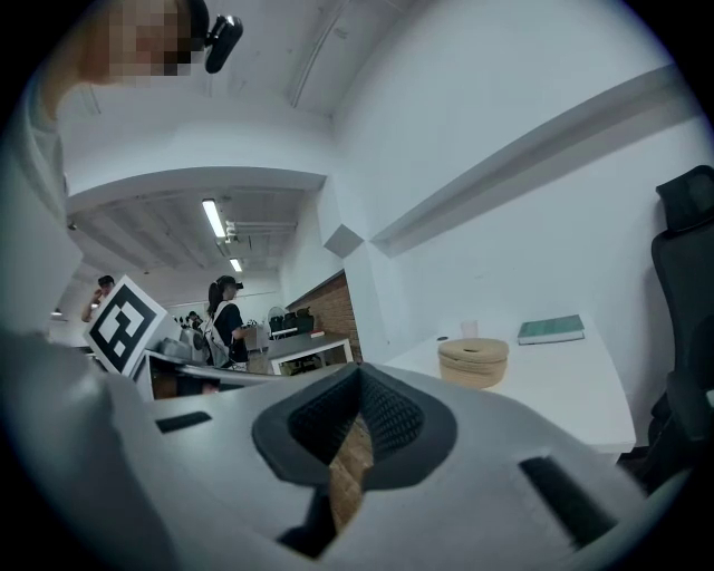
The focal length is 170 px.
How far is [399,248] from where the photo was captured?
1156 mm

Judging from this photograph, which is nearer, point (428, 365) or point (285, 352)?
point (428, 365)

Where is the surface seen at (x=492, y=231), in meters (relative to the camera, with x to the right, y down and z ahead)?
(0.619, -0.219, 0.636)

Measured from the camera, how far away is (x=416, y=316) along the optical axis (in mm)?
1090

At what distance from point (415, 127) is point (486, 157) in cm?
45.6

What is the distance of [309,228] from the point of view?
8.284ft

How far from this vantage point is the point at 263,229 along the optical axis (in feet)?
9.981

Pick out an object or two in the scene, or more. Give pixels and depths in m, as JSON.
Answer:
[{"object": "box", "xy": [472, 363], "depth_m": 0.356}]

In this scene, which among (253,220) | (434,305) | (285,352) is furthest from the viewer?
(253,220)

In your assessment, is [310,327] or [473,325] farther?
[310,327]

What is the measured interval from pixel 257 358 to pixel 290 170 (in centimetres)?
488.1

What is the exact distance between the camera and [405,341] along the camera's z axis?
113.2 cm

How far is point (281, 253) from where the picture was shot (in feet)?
16.624

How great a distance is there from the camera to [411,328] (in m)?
1.143

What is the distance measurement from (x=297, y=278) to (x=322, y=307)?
47.91 inches

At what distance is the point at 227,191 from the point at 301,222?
134.4cm

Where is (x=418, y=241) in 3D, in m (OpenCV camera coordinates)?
(0.385, -0.237, 1.010)

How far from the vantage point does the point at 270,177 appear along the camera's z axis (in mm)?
1132
